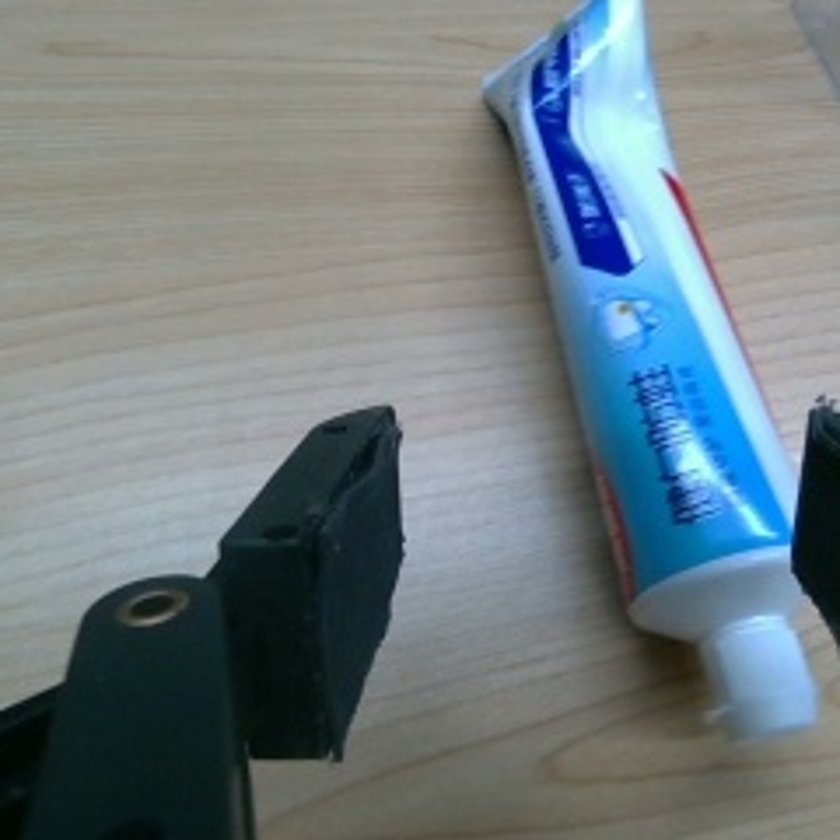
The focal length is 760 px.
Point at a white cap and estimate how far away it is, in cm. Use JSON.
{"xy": [757, 680], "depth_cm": 13.1}
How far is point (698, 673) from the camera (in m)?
0.153
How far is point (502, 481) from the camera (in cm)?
17.0
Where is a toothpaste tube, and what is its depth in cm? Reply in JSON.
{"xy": [663, 421], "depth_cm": 14.0}
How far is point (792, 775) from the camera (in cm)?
14.5
